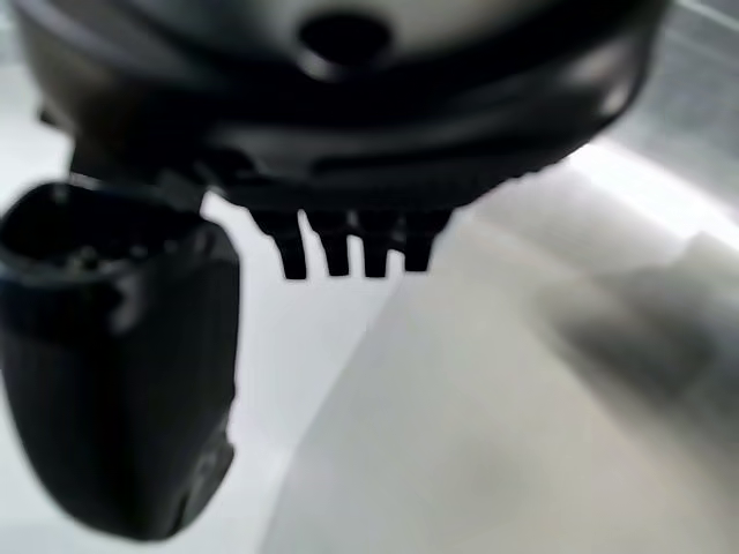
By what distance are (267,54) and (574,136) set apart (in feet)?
0.159

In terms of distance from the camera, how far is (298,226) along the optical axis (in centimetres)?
12.5

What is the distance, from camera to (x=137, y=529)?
75mm

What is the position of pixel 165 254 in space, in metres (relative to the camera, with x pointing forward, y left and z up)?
(0.058, 0.034, 0.006)

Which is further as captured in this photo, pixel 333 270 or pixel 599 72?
pixel 333 270

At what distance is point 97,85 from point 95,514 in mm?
80

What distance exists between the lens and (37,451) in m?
0.062

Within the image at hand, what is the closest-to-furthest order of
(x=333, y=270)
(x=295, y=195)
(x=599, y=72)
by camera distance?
(x=599, y=72)
(x=295, y=195)
(x=333, y=270)

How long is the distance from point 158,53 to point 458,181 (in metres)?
0.050

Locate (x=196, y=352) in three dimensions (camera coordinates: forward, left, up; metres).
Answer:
(0.068, 0.034, -0.012)

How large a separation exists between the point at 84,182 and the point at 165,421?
0.047 meters

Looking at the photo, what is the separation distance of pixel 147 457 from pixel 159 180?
0.174ft

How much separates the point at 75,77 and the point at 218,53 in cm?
2.1

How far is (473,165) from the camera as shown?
0.200ft

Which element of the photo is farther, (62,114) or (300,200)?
(300,200)

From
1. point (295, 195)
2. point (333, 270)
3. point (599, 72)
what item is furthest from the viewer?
point (333, 270)

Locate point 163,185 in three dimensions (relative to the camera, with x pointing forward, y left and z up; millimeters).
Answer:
(64, 38, 19)

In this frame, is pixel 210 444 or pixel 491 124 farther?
pixel 210 444

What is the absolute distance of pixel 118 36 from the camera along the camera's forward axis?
0.045 meters

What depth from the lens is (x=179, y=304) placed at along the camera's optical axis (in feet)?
0.202

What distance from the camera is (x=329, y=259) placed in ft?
0.484

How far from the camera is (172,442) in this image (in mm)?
71

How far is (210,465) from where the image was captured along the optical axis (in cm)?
8.9
